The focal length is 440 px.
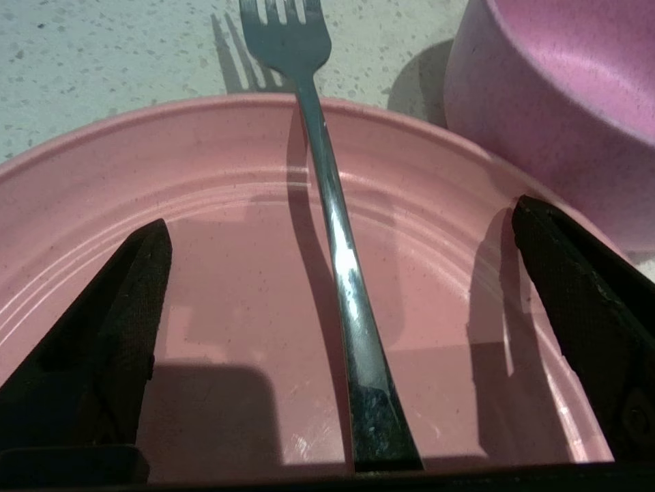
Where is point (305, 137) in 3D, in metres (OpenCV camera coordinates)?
(-0.007, -0.033, 0.133)

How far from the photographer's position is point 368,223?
0.438ft

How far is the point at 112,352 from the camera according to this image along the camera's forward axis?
0.221 feet

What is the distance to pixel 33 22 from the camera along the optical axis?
0.168 meters

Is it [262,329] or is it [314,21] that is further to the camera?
[314,21]

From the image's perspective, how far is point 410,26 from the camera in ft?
0.631

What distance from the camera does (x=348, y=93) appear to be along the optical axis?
6.67 inches

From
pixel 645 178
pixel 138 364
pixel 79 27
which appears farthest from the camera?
pixel 79 27

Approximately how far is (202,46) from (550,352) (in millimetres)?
162

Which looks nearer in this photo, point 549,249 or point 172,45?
point 549,249

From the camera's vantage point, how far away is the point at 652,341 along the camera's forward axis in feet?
0.222

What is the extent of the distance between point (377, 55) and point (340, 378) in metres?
0.131

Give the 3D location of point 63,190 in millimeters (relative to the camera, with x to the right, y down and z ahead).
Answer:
(-70, -15, 114)

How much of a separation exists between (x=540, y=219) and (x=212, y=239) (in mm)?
85

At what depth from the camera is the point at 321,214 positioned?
0.441 feet

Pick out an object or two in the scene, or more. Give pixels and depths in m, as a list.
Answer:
- speckled counter [12, 62]: 0.157 m
- pink plate [47, 206]: 0.113 m
- pink bowl [591, 116]: 0.102 m

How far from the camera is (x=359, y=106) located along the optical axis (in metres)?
0.128
